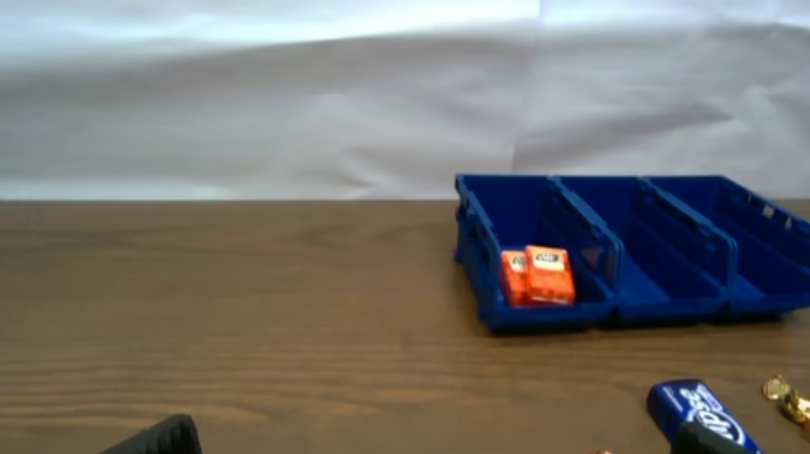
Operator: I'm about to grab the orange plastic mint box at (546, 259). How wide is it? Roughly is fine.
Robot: 4 centimetres
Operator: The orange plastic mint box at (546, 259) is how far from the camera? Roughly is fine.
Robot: 40 centimetres
